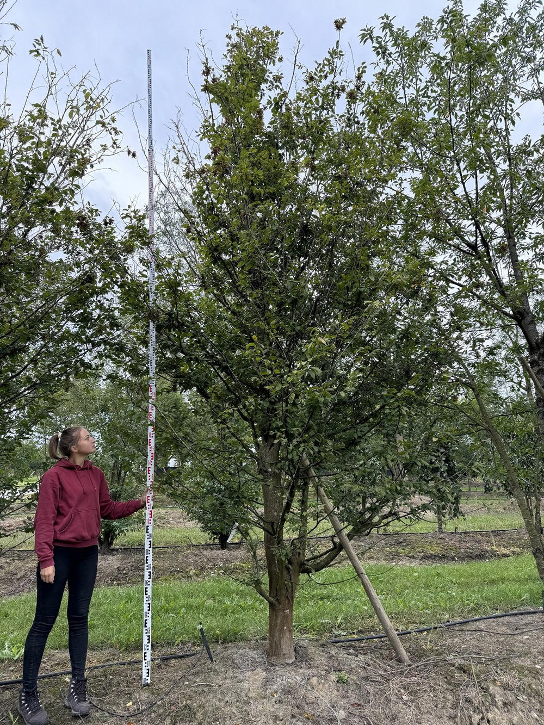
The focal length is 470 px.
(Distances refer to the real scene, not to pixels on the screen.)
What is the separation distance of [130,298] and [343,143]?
1909mm

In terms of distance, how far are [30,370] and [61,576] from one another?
1.51 m

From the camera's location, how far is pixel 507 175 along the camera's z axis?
187 inches

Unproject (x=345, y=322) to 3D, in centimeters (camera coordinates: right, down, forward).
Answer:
(39, -21, 246)

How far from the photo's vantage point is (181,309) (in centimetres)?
317

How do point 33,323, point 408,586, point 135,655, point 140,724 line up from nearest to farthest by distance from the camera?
point 140,724 → point 33,323 → point 135,655 → point 408,586

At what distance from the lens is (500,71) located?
504 centimetres

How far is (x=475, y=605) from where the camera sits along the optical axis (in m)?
5.16

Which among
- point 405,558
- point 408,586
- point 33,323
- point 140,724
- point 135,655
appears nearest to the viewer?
point 140,724

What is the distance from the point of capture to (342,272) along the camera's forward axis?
315 cm

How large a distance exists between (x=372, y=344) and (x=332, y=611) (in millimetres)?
3319

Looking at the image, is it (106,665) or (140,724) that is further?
(106,665)

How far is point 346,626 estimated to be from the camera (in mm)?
4418

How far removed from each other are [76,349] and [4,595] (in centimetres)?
525

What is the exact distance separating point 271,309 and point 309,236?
728 mm

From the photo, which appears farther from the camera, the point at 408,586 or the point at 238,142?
the point at 408,586

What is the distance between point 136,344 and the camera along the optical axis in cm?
354

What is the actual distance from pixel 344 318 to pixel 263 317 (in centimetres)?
57

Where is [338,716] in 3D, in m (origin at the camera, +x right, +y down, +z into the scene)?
(0.39, 2.11, 2.78)

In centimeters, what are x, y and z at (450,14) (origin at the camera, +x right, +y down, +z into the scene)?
(179, -349, 467)

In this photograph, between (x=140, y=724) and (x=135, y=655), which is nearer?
(x=140, y=724)

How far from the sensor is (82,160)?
3092mm

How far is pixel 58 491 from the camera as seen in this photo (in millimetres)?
2803
